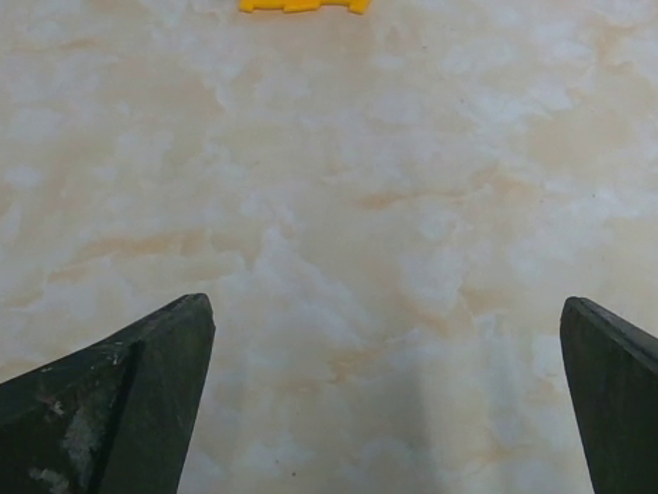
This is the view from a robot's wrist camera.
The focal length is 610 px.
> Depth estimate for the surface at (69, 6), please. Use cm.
33.9 centimeters.
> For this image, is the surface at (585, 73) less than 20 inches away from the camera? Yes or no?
Yes.
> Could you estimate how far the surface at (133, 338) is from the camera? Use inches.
4.5 inches.
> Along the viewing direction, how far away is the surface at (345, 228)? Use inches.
9.9 inches.
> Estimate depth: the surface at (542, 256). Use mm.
236 millimeters.
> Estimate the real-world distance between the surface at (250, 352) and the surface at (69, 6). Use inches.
9.2 inches.
